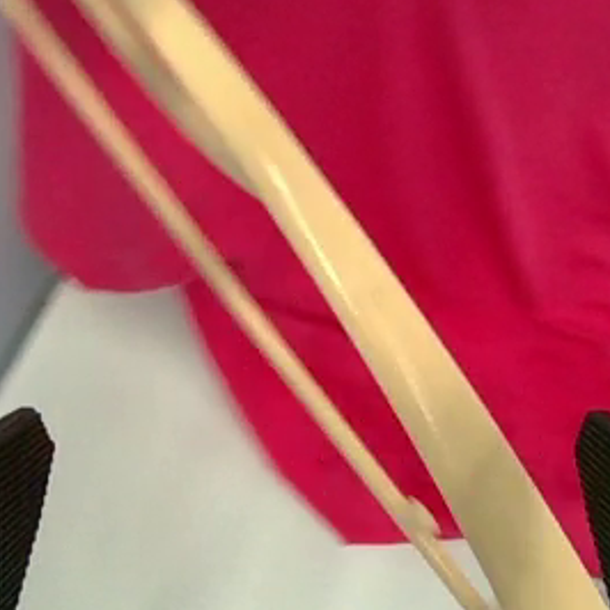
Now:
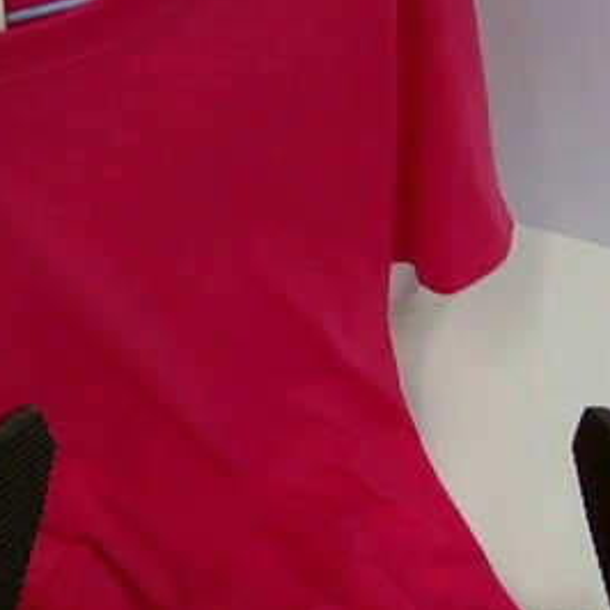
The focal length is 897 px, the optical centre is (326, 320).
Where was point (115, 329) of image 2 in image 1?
[501, 168]
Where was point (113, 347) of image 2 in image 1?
[492, 184]
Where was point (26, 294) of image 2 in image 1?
[453, 133]
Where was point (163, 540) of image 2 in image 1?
[473, 355]
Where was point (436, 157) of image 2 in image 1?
out of view
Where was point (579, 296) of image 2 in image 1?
out of view
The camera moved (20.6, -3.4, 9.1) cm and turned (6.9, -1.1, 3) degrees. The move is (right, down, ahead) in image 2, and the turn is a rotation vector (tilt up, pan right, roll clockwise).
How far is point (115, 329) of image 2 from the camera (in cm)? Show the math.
In image 1: (501, 168)
Lens distortion: small
Corrected for the turn = (501, 168) rotated by (-6.9, 1.1, -3) degrees = (511, 268)
Parallax in x = 511 − 115 = 396 px
Pixels from centre = 511 − 326 = 185 px
Depth = (focal length × move right − pixels from centre × move ahead) / parallax = (897 × 20.6 − 185 × 9.1) / 396 = (18478.2 − 1683.5) / 396 = 16794.7 / 396 = 42.4 cm
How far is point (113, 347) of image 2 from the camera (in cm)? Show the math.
In image 1: (492, 184)
Lens distortion: small
Corrected for the turn = (492, 184) rotated by (-6.9, 1.1, -3) degrees = (503, 284)
Parallax in x = 503 − 113 = 390 px
Pixels from centre = 503 − 326 = 177 px
Depth = (focal length × move right − pixels from centre × move ahead) / parallax = (897 × 20.6 − 177 × 9.1) / 390 = (18478.2 − 1610.7) / 390 = 16867.5 / 390 = 43.2 cm
